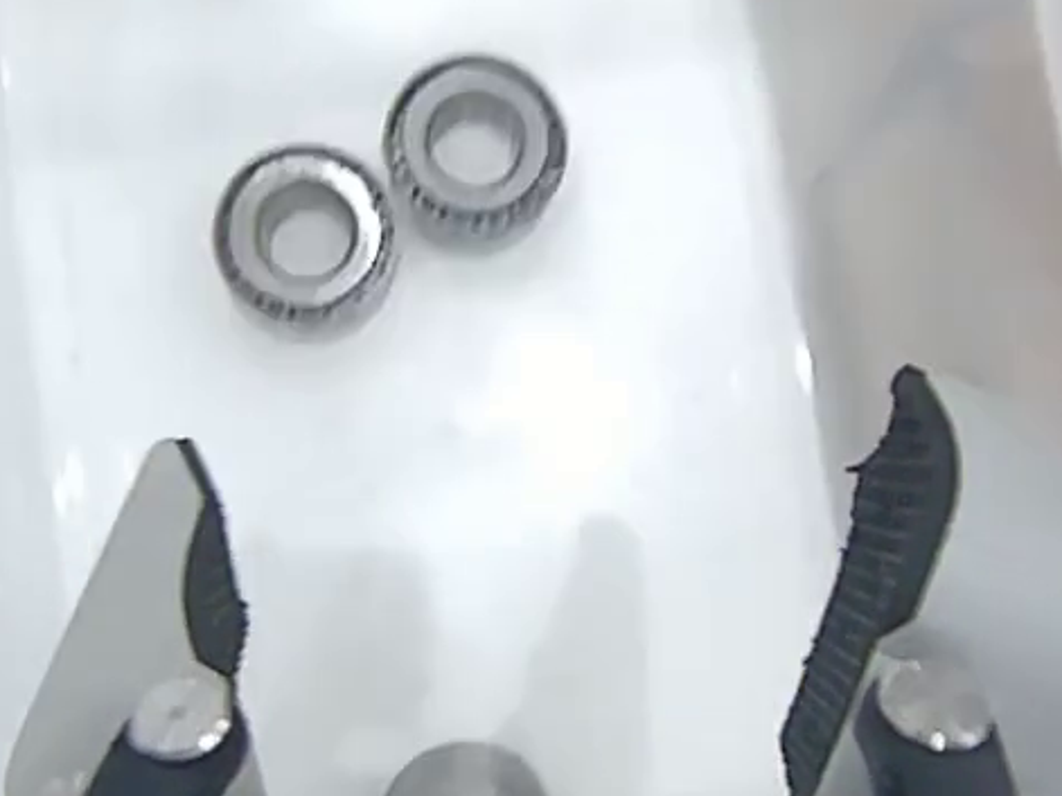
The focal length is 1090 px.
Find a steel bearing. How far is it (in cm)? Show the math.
Location: (472, 138)
Edges: (475, 57), (475, 242)
Span in pixels = 242 - 57 = 185 px
Real span ≈ 3.9 cm
Distance from the camera = focal length · real span / span in pixels = 1090 · 3.9 / 185 = 23.0 cm
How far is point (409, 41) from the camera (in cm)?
24.1
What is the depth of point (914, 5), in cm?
18.1
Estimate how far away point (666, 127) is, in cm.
24.2
